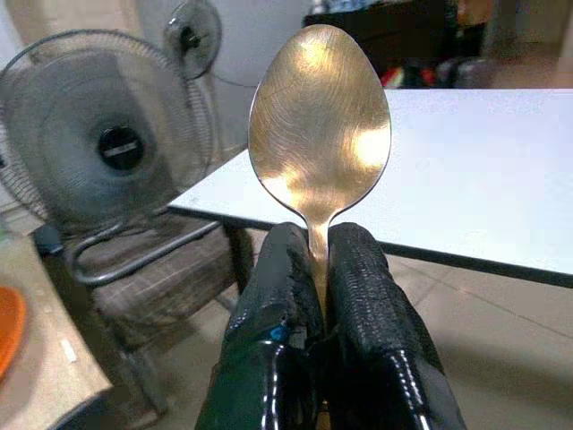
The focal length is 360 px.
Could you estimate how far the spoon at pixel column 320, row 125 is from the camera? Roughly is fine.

11 centimetres

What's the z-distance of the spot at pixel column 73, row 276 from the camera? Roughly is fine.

80 centimetres

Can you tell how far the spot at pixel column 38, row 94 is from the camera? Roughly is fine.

65 centimetres

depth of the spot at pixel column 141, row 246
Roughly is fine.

87 centimetres

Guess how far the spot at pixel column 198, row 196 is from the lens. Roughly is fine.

53 centimetres

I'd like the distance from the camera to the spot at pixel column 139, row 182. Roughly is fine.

80 centimetres

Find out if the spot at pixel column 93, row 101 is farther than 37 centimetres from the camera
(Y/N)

Y

